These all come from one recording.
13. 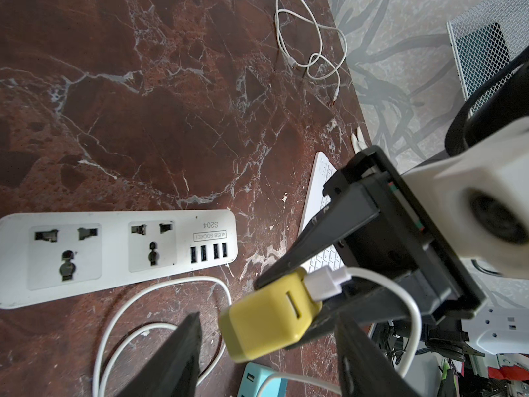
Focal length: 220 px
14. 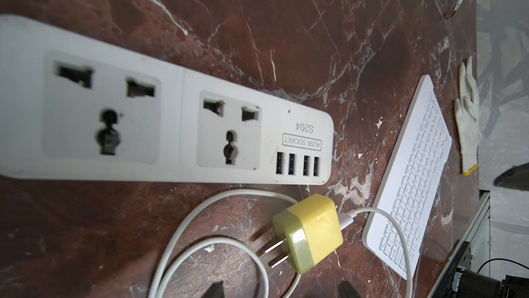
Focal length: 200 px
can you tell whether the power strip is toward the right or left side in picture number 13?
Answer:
left
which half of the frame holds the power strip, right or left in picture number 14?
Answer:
left
